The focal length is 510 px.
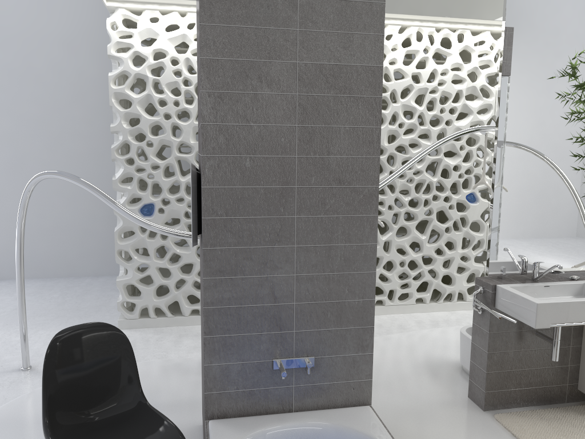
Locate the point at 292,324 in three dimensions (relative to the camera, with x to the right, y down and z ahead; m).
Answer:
(0.00, 0.48, 2.33)

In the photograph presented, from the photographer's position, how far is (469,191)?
18.6 ft

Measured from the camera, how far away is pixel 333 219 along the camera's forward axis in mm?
2295

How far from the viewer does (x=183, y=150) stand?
720cm

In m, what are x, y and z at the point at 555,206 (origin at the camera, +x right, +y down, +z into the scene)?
(1.73, -0.08, 3.34)

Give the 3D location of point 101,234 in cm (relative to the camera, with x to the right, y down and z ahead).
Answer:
(-269, 21, 714)

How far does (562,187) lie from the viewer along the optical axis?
3.32 m

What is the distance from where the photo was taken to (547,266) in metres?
3.39

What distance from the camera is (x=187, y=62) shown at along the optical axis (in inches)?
194

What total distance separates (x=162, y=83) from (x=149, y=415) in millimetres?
3414

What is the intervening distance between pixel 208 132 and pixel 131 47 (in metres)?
3.18

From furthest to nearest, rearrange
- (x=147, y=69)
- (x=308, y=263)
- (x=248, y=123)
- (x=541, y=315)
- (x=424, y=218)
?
(x=424, y=218), (x=147, y=69), (x=541, y=315), (x=308, y=263), (x=248, y=123)

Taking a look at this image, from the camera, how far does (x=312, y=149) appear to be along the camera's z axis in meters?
2.23

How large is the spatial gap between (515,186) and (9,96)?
634 centimetres

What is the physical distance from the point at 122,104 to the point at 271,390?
359cm

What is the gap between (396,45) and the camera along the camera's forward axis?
208 inches

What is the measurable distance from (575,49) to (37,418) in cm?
409

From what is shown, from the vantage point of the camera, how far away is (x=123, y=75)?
499 centimetres

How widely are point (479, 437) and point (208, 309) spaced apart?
6.20 ft

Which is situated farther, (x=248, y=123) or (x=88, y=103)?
(x=88, y=103)

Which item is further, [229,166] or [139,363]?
[139,363]

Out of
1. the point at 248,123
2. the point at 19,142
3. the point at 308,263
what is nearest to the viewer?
the point at 248,123

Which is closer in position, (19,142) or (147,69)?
(147,69)
